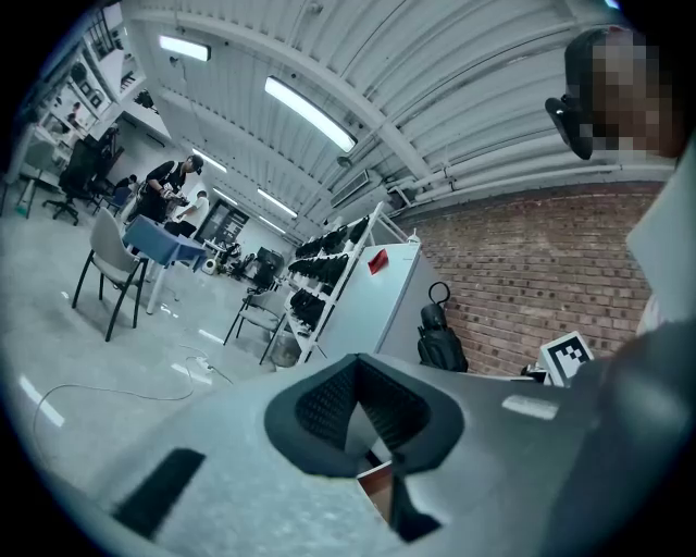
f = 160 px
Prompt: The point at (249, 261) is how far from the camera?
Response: I'd say 4.53 meters.

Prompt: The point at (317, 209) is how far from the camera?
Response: I'd say 3.93 meters.

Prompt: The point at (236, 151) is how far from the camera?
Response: I'd say 2.76 meters.

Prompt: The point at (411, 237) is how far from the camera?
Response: I'd say 1.05 meters.

